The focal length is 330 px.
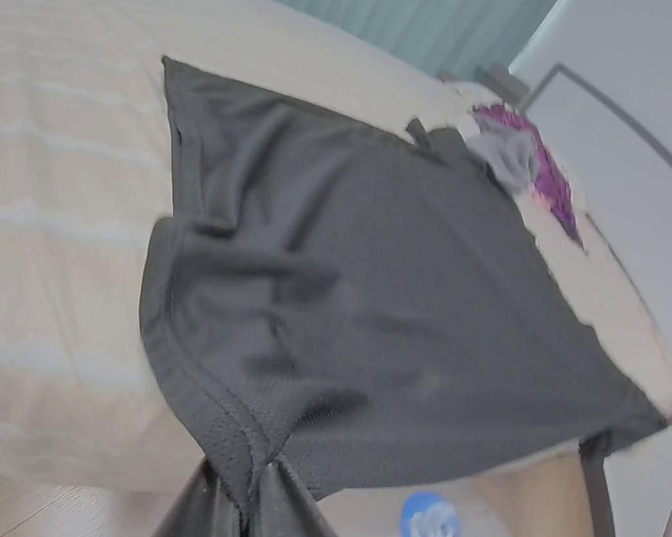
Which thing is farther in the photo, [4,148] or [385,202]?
[385,202]

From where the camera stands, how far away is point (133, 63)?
10.78 inches

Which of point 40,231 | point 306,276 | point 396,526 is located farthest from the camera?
point 396,526

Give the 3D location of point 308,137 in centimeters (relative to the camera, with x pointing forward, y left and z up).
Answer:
(33.1, 2.4, 13.3)

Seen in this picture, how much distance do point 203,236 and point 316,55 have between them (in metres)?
0.604

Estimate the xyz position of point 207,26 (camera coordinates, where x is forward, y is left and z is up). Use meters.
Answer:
(0.459, 0.189, 0.409)

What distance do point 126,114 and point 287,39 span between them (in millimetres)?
536

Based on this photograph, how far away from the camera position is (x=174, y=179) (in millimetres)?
202

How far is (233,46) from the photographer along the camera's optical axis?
1.445ft

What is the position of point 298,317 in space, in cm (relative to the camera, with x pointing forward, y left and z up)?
(18.8, 2.1, -2.8)

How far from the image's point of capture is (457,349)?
10.06 inches

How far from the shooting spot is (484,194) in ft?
1.772

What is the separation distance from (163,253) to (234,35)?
1.668 ft

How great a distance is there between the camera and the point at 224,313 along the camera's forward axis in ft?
0.522

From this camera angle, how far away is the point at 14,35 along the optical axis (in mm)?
216

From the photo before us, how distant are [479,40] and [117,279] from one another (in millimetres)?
2187

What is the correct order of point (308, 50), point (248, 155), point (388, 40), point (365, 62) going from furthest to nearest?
1. point (388, 40)
2. point (365, 62)
3. point (308, 50)
4. point (248, 155)

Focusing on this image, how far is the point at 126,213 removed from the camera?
0.169 m

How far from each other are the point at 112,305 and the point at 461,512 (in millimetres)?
462

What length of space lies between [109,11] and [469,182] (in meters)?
0.610

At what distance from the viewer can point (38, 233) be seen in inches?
5.12

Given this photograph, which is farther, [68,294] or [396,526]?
[396,526]

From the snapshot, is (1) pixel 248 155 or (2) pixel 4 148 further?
(1) pixel 248 155
